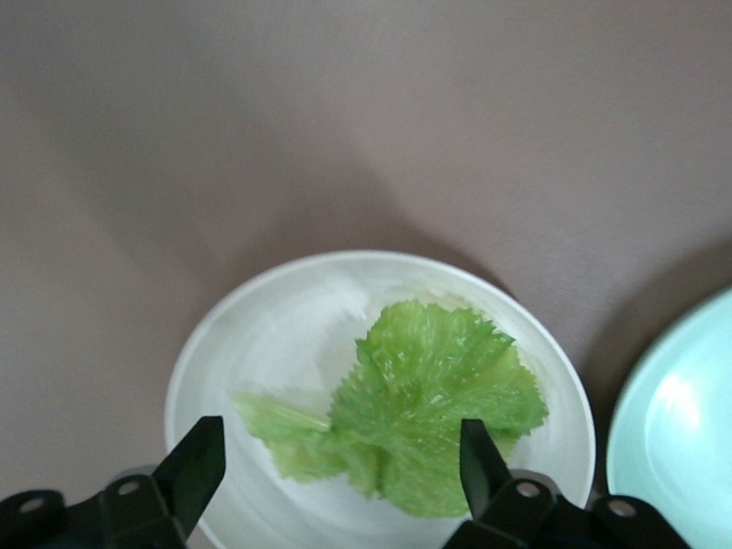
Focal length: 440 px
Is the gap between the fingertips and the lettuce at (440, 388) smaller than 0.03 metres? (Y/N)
N
